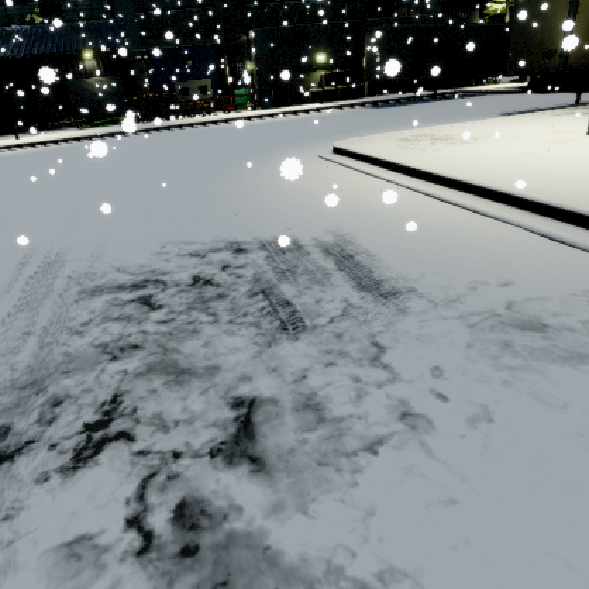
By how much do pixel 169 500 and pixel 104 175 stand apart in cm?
1237

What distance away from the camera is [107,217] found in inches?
325

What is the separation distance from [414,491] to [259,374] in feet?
4.68

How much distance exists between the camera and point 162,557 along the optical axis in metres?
2.18

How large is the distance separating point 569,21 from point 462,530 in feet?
27.5

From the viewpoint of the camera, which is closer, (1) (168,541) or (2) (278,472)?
(1) (168,541)

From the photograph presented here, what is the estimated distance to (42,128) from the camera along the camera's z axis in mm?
35867

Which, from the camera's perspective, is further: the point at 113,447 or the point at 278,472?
the point at 113,447

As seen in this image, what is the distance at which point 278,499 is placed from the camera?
8.00 ft

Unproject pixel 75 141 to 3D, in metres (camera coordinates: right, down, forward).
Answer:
(-12.10, -8.45, 23.96)

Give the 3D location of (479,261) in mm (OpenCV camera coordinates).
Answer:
(2027, -374, 5067)

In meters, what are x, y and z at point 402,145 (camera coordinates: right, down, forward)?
(2.65, -3.70, 11.19)

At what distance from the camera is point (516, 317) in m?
3.94

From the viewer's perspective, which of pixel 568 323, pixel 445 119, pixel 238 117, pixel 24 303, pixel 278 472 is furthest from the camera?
pixel 238 117

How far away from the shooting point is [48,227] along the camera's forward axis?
7995mm

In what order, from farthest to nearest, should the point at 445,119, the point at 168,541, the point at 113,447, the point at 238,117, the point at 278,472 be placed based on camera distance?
the point at 238,117 → the point at 445,119 → the point at 113,447 → the point at 278,472 → the point at 168,541

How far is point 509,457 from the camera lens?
259cm

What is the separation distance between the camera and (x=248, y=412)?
308 centimetres

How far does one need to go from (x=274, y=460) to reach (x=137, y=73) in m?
38.7

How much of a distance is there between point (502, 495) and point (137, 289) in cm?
408

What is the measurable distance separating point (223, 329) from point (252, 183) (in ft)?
21.1

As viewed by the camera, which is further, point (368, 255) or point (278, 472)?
point (368, 255)

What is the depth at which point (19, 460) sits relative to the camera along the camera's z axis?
9.23 feet
